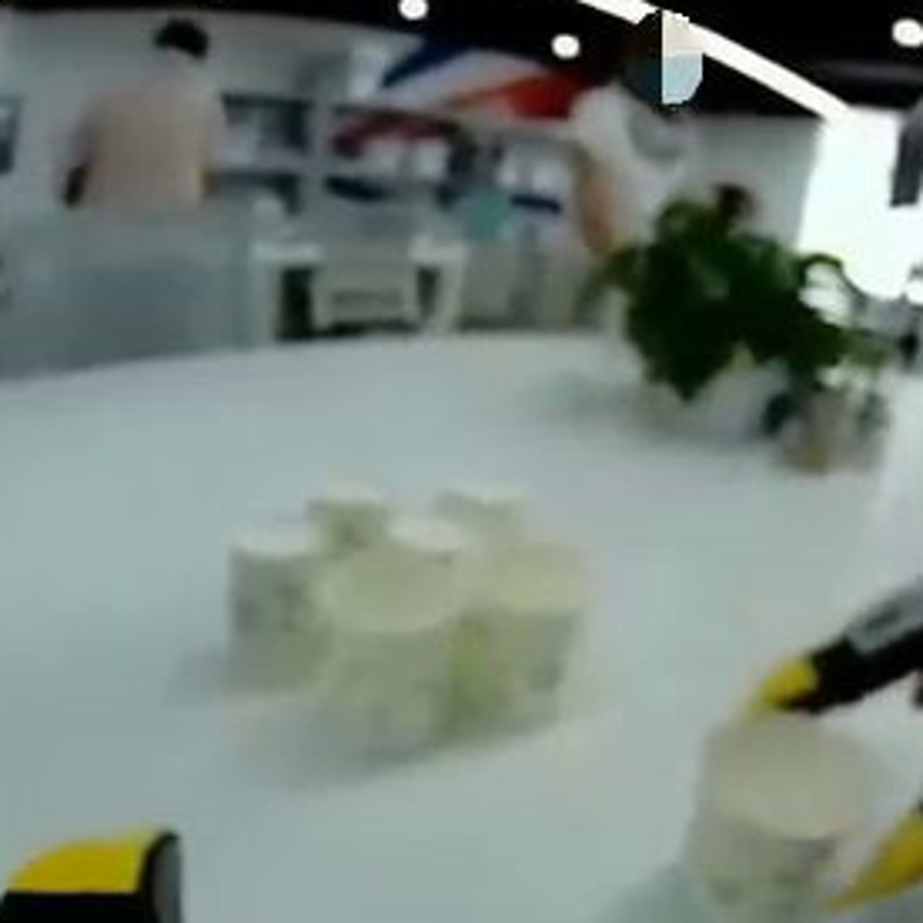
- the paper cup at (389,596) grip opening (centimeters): 6
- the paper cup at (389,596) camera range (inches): 13
